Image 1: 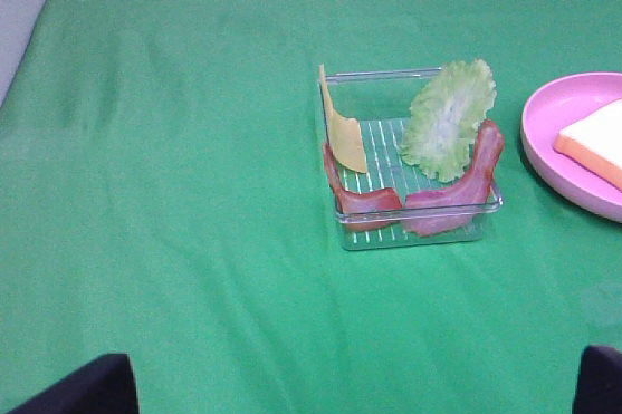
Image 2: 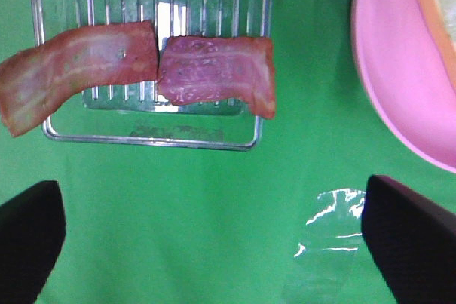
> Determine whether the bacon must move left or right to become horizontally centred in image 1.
Left.
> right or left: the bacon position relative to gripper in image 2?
Left.
